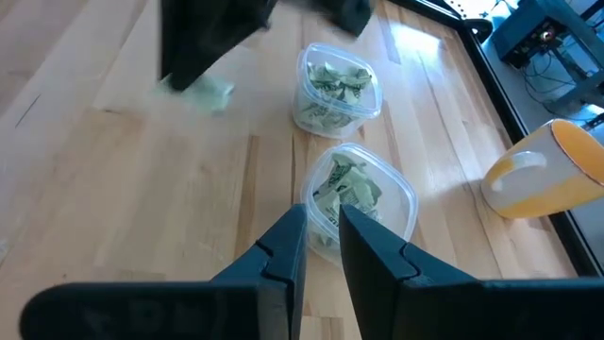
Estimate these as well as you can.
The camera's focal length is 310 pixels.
What's the straight distance from the wooden table near x=114, y=208 over to the orange cup near x=554, y=175?

38.6 cm

Depth-wise, how much farther is the spot at x=572, y=70 than the orange cup near x=554, y=175?

252.1 cm

The spot at x=70, y=186 — depth?

21.2 cm

How far off is the spot at x=518, y=47 from whoever took this picture?

289.1 cm

Tell me how far into the scene the spot at x=261, y=41 sits, measured from the camera.

37.7 cm

the wooden table near x=114, y=208 vs the spot at x=398, y=24, which is further away

the spot at x=398, y=24

